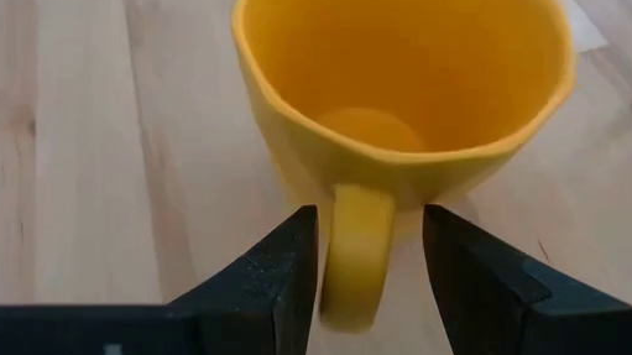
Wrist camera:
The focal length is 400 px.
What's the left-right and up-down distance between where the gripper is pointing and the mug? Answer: right by 0.014 meters / up by 0.045 meters
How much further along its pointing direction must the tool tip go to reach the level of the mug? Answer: about 0.061 meters
